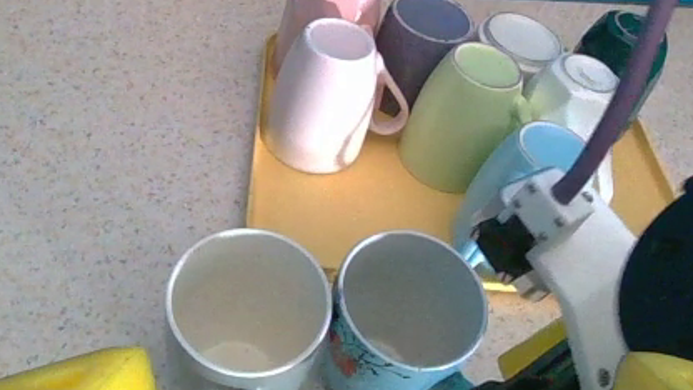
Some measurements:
If the blue mug at (403,324)'s image x-coordinate (increasing rightward) were mistakenly reported using the pale grey mug at (245,329)'s, would the value be too small or too large?
A. too large B. too small
B.
Sweeping your eyes right to left across the picture, which one do you see second, the blue mug at (403,324) or the pale grey mug at (245,329)?
A. the blue mug B. the pale grey mug
B.
